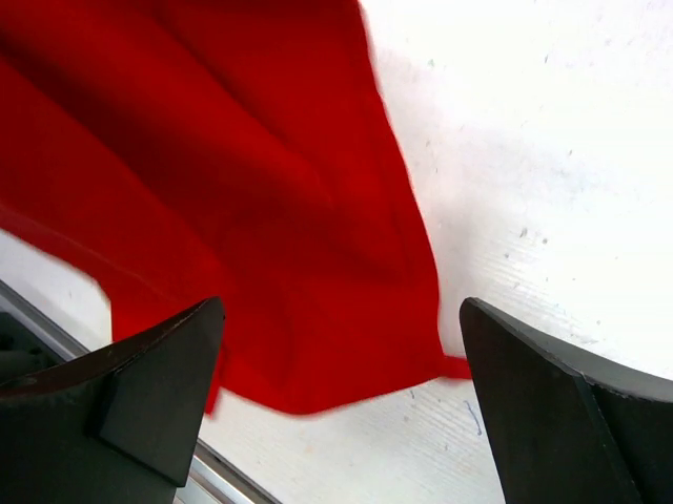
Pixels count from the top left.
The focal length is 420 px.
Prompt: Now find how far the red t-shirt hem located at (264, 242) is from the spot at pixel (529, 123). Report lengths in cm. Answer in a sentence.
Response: It comes to 21.5cm.

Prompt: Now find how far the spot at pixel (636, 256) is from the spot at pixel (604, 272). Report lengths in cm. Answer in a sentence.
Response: It comes to 2.1cm.

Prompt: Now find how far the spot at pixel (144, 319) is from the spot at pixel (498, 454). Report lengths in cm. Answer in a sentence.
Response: It comes to 32.4cm.

